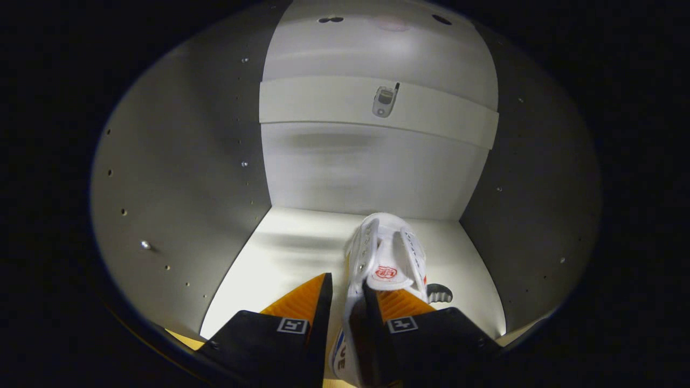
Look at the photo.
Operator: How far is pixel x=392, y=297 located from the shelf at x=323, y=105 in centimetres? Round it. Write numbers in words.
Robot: Twenty-three centimetres.
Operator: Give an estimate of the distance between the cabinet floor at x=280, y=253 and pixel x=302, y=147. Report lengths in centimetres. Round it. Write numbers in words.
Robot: Sixteen centimetres.
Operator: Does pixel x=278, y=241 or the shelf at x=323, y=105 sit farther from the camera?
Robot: Pixel x=278, y=241.
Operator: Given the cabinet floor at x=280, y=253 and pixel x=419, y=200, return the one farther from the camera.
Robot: Pixel x=419, y=200.
